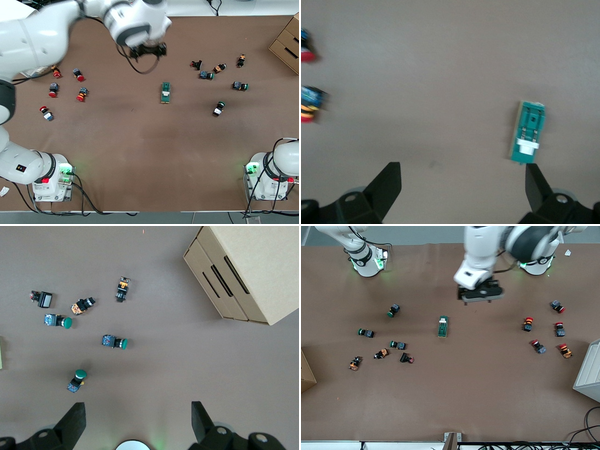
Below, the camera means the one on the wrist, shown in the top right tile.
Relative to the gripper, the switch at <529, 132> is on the right.
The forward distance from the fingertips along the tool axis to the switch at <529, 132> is 238 mm.
